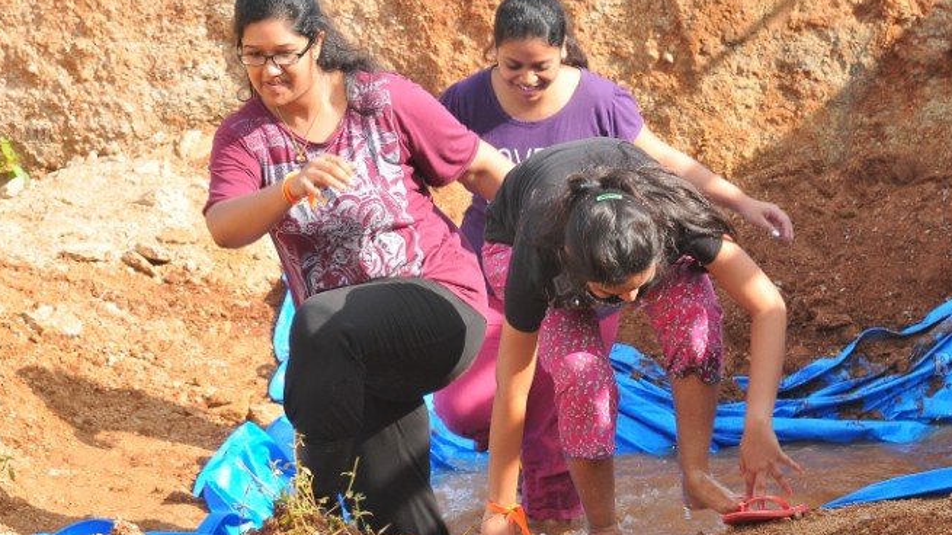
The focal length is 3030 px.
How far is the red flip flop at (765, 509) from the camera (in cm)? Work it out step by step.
Endpoints: (721, 519), (808, 506)
Actual size ≈ 22.4 cm
Apparent size = √((808 - 721)² + (519 - 506)²) = 88 px
Distance from the camera = focal length × actual size / apparent size = 3030 × 22.4 / 88 = 771.3 cm
